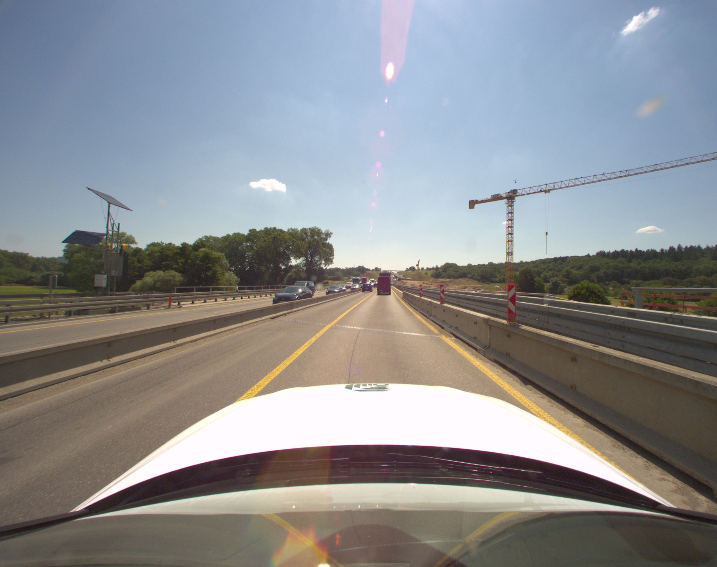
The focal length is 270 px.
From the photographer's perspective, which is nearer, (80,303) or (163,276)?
(80,303)

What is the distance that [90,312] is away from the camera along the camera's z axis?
42.3 ft

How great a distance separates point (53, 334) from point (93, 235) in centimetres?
820

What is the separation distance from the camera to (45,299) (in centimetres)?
1224

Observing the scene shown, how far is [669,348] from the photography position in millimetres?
2972

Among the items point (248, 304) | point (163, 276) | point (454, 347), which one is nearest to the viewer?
point (454, 347)

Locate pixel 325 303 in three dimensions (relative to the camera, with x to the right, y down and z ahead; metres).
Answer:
(-3.00, 1.69, 20.98)

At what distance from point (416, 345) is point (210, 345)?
5.16 metres

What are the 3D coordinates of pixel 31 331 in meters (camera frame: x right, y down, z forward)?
(-10.79, 1.59, 8.73)

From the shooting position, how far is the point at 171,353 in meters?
5.89

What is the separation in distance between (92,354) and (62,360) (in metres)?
0.44

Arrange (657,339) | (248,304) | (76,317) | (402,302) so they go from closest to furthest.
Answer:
(657,339) → (76,317) → (248,304) → (402,302)

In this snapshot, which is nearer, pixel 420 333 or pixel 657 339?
pixel 657 339

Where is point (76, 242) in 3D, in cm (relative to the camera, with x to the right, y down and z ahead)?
(-1360, -183, 1272)

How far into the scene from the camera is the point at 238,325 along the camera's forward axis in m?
9.02

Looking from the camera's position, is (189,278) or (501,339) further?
(189,278)

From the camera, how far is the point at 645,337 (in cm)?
326

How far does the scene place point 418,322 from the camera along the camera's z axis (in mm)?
10525

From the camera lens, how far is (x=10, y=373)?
357 centimetres

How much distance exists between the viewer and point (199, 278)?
252ft

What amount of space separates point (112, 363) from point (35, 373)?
1.01 meters

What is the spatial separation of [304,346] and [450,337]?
413 centimetres

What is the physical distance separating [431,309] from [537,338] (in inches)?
305
